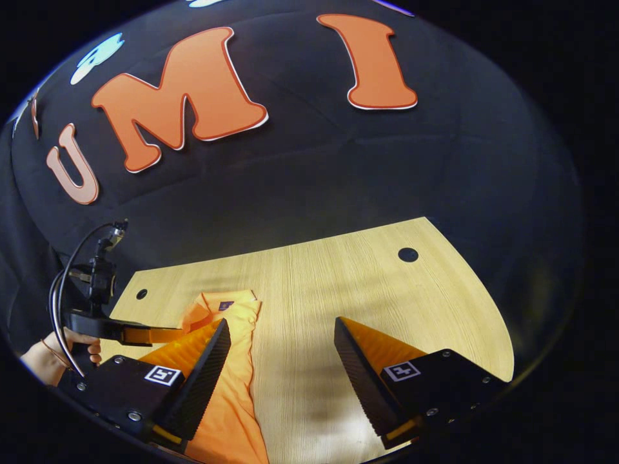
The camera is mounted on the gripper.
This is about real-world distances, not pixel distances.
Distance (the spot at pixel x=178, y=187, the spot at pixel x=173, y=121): 0.18 m
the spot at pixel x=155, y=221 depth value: 0.46 m
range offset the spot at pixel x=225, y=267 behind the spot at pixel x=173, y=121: 0.28 m
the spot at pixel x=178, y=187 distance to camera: 0.40 m
